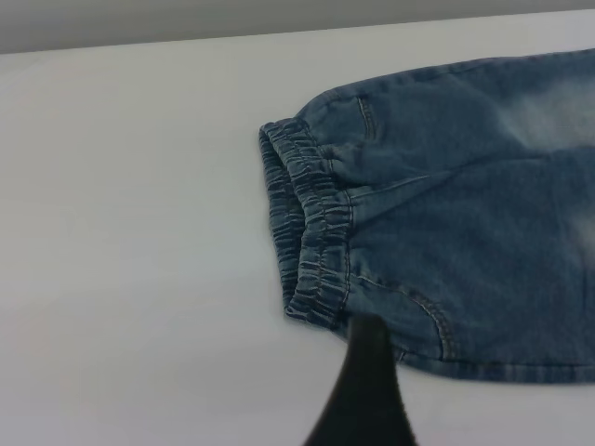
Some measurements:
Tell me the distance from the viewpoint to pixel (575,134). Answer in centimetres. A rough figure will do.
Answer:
55 cm
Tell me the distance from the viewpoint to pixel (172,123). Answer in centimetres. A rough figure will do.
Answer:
57 cm
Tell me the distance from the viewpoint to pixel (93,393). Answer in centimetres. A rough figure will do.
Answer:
43 cm
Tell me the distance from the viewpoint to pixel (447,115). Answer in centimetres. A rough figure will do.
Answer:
55 cm
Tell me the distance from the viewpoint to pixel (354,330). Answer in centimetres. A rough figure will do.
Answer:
45 cm
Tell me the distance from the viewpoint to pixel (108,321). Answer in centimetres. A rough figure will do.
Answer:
46 cm
